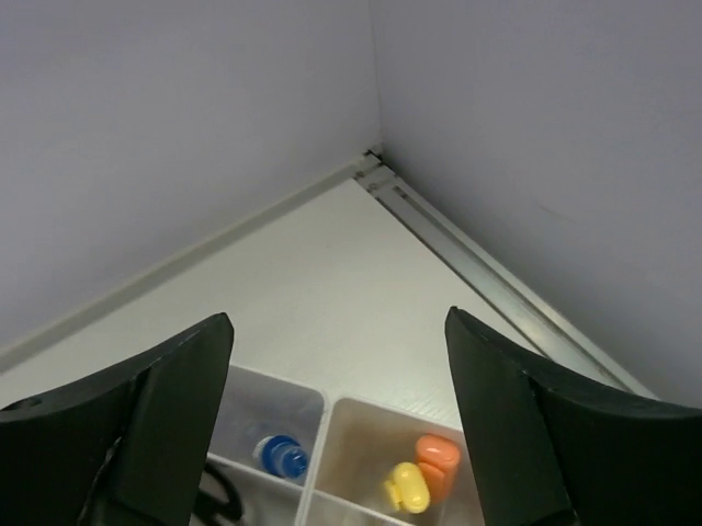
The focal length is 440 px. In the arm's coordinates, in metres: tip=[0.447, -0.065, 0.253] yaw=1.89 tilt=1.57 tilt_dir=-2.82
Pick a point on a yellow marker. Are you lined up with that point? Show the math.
Yellow marker: pixel (406, 487)
Spot straight below the gripper: (371, 429)
Error right in the image ≈ 0.017 m
Error up in the image ≈ -0.029 m
Image right, in the arm's axes = (cos(yaw), sin(yaw)) = (cos(1.89), sin(1.89)) = (-0.314, 0.949)
Image up, in the arm's axes = (-sin(yaw), cos(yaw)) = (-0.949, -0.314)
Move = error right × image right + error up × image up = 0.017 × (-0.314, 0.949) + (-0.029) × (-0.949, -0.314) = (0.022, 0.025) m
New position = tip + move = (0.447, -0.065) + (0.022, 0.025) = (0.469, -0.040) m
Length of the move = √(0.022² + 0.025²) = 0.033 m
Lined up (within 0.02 m)? 0.033 ≥ 0.02, so no
